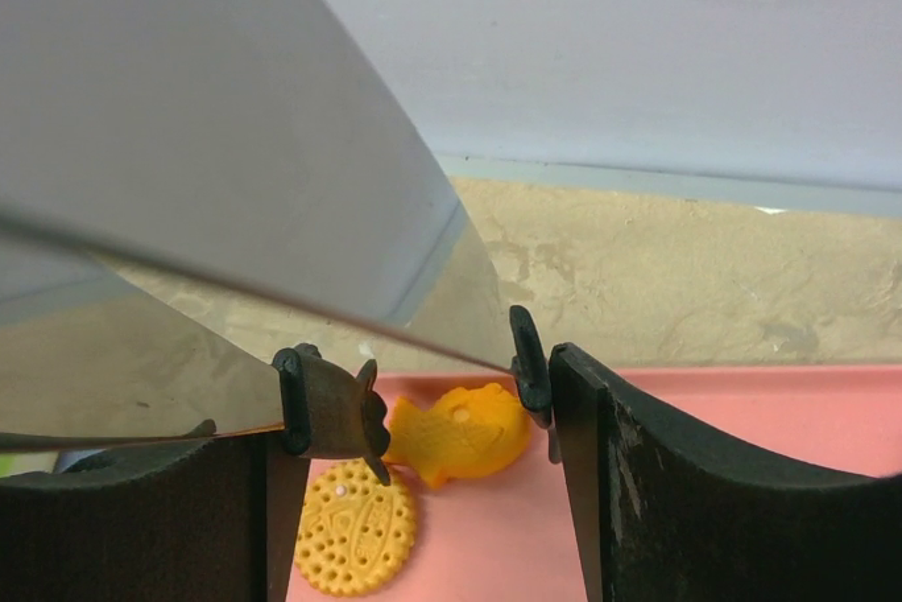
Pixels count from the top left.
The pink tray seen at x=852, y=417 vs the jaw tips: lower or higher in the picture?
Lower.

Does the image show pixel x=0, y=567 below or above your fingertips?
Below.

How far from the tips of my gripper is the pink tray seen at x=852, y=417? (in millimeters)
171 millimeters.

